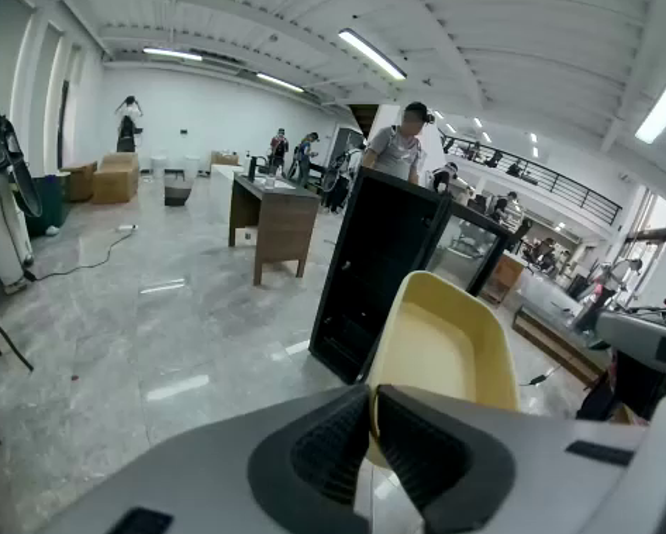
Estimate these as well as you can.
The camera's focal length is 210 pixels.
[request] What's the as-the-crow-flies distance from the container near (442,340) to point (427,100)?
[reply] 4821 mm
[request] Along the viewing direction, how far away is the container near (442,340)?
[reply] 168 mm
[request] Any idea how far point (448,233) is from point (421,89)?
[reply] 4285 mm
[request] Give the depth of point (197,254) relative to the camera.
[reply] 1907 mm
